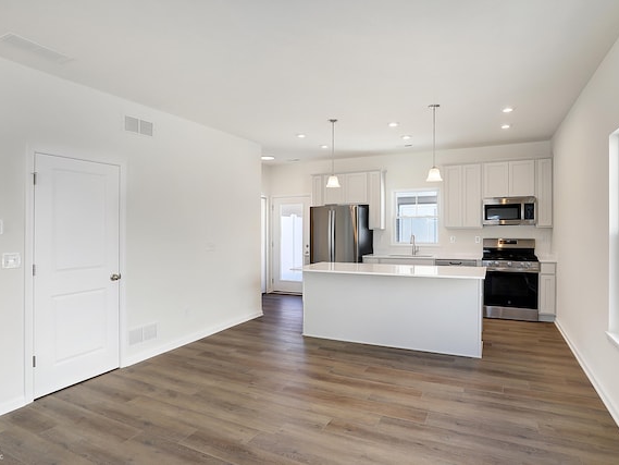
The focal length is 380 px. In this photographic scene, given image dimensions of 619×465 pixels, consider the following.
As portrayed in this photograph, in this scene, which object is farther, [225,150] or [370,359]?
[225,150]

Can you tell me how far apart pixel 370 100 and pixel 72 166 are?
9.59 feet

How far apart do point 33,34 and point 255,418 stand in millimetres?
3087

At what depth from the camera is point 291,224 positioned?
8026 millimetres

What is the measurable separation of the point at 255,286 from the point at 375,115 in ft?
10.4

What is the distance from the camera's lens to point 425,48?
2841mm

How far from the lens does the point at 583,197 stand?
12.1 feet

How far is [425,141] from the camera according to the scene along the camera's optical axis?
19.3 feet

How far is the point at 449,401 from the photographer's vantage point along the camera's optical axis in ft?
9.98

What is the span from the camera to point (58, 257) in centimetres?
338

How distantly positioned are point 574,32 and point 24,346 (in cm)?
471

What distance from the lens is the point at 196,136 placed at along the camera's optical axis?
191 inches

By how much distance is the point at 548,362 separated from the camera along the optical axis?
12.7 feet

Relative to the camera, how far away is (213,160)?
5.15 m

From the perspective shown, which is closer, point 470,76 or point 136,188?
point 470,76

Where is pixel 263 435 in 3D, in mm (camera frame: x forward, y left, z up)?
(2603, 307, -1366)

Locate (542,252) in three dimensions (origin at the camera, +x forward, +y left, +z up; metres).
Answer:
(5.94, -3.64, -0.31)

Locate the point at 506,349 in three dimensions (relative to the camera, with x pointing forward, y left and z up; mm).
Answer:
(4320, -2238, -1322)

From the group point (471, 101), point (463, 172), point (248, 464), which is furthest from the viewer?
point (463, 172)

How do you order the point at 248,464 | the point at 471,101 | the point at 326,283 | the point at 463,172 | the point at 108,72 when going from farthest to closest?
the point at 463,172 > the point at 326,283 > the point at 471,101 > the point at 108,72 > the point at 248,464

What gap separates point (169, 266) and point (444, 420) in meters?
3.27

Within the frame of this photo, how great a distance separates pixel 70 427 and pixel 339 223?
468 centimetres

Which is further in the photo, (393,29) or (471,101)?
(471,101)
